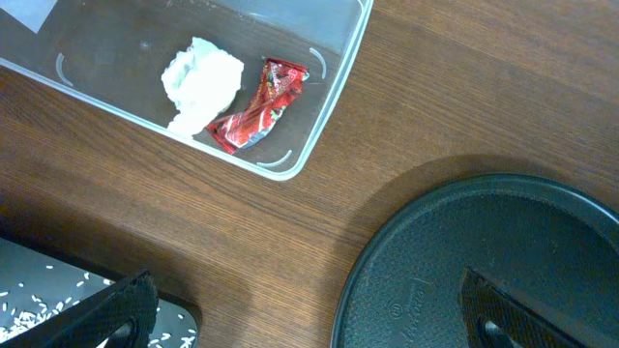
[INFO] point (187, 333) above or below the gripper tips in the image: below
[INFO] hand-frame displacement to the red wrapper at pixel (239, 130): left 67mm / down 20mm / forward 214mm
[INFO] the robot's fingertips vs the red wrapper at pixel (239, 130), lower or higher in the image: lower
